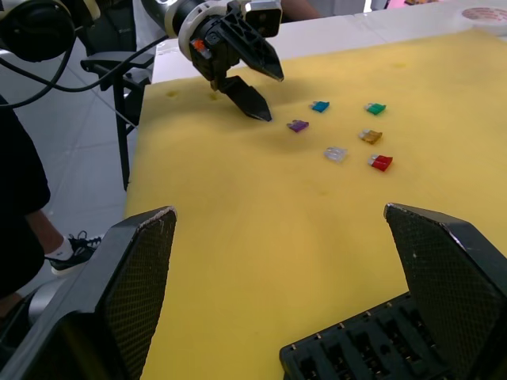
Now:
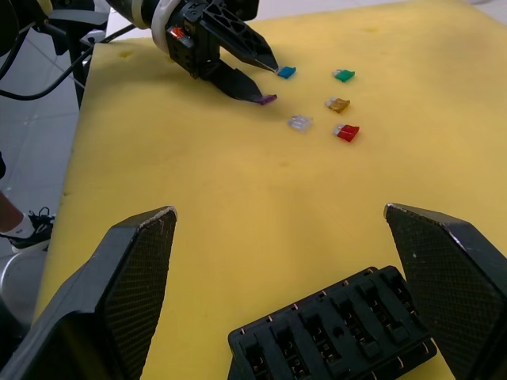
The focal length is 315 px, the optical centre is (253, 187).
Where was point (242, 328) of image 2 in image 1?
[292, 345]
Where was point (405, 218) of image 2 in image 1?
on the gripper
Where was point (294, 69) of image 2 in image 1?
[327, 103]
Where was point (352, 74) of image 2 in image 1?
[384, 107]
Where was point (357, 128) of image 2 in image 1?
[391, 159]
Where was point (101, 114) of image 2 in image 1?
[154, 147]
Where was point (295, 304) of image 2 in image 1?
[341, 323]
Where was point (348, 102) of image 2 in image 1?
[380, 134]
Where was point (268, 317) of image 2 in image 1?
[316, 334]
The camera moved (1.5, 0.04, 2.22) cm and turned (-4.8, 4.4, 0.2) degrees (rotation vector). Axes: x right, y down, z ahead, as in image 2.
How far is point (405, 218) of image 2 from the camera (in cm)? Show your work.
In image 1: it moves with the camera, so can't triangulate
Depth by eye ≈ 9.4 cm
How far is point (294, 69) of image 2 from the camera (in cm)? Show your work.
In image 1: (327, 103)
Lens distortion: small
Corrected for the turn = (327, 103) rotated by (4.8, -4.4, -0.2) degrees = (303, 75)
Parallax in x = 303 - 294 = 9 px, too small to triangulate
Depth by eye ≈ 35.0 cm
